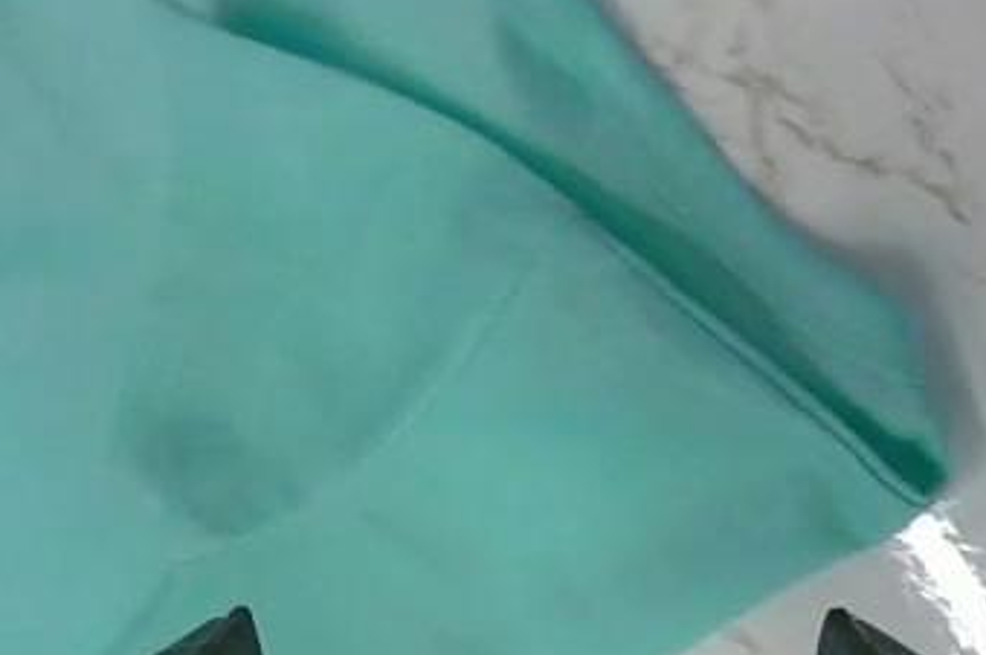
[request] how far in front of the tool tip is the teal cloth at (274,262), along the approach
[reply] Approx. 6.9 in.
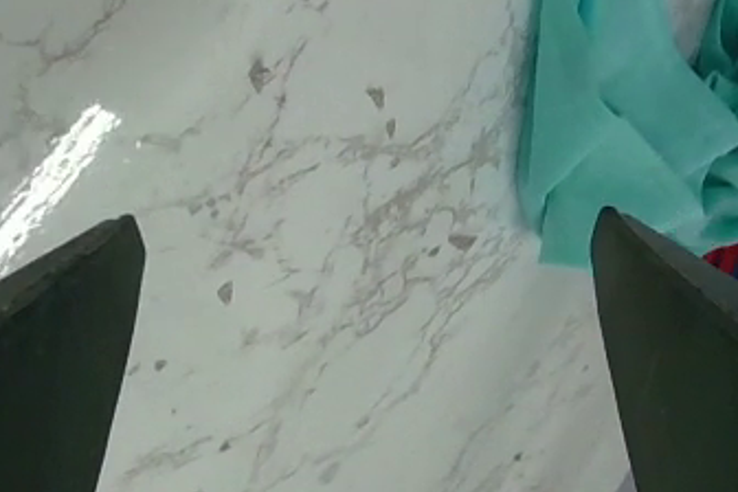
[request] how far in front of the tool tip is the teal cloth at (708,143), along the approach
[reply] Approx. 7.3 in.
